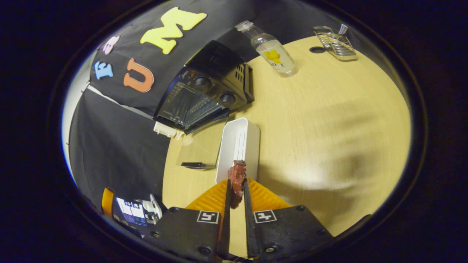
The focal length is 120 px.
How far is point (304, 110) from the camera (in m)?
0.20
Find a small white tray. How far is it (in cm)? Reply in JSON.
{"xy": [239, 148], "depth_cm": 26.0}
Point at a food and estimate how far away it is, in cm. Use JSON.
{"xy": [236, 174], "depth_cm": 13.4}
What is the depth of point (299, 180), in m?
0.16
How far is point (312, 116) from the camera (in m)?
0.19
